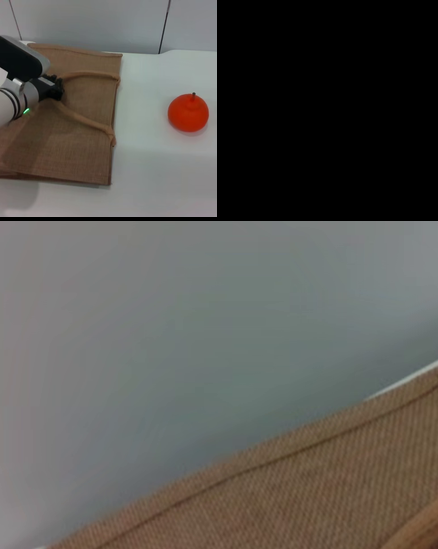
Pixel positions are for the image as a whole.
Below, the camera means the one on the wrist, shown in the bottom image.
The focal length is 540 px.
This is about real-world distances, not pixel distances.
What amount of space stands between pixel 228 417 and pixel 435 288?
0.173 meters

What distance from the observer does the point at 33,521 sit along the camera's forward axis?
12.76 inches

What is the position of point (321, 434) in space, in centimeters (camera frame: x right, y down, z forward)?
(5.5, 2.7, 29.2)

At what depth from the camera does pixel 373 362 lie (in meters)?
0.393

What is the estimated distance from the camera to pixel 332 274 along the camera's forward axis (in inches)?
13.69

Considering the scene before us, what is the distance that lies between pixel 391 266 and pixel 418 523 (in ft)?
0.627

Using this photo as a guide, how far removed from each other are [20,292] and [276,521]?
0.168 m

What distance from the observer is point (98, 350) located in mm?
302

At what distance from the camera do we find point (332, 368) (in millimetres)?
379

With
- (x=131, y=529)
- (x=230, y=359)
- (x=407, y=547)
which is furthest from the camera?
(x=230, y=359)

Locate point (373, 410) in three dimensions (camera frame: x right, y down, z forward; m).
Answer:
(0.085, 0.014, 0.298)

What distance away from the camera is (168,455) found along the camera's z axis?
347 millimetres

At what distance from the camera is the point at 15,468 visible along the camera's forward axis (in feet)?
1.008

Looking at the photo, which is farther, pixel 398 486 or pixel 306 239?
pixel 306 239

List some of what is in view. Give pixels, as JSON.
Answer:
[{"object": "handle strand", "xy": [429, 536]}]

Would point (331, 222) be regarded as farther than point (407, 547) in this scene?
Yes

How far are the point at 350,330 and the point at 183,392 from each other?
0.411 ft

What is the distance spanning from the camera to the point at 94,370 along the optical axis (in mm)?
305
